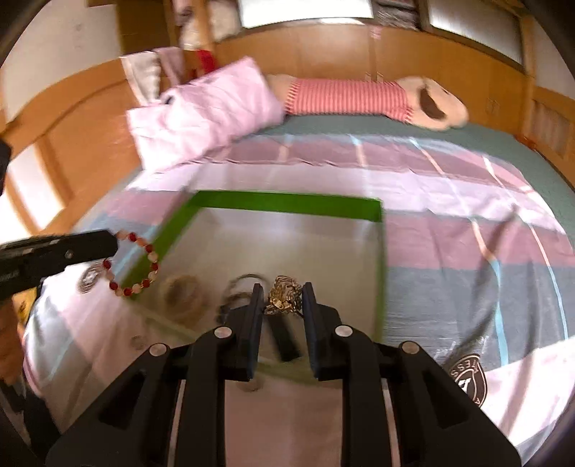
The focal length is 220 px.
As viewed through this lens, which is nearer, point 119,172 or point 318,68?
point 119,172

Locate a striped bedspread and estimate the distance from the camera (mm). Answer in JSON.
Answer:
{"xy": [467, 215], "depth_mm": 296}

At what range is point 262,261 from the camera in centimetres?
29.7

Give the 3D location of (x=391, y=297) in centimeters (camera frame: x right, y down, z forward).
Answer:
(12.4, 7.4, 22.7)

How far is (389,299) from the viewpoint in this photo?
0.226m

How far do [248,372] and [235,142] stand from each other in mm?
723

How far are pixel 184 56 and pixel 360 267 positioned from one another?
3.648 ft

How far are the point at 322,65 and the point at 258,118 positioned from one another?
56.8 centimetres

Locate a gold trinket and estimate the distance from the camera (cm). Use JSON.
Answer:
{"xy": [284, 296], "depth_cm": 11.7}

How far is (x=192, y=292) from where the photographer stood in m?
0.252

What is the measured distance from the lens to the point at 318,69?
89.3cm

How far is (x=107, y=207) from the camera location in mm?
506

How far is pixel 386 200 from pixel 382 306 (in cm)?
25.7

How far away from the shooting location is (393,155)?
0.481 metres

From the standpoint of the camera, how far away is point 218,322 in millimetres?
234

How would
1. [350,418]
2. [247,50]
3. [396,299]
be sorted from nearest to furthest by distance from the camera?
[350,418], [396,299], [247,50]

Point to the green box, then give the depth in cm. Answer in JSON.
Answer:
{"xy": [287, 203], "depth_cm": 29.1}

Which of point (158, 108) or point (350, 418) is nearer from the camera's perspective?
point (350, 418)

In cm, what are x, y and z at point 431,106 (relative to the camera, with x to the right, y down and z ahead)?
(57.3, -49.6, 61.2)

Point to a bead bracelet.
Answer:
(134, 264)

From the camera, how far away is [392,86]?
2.338 ft
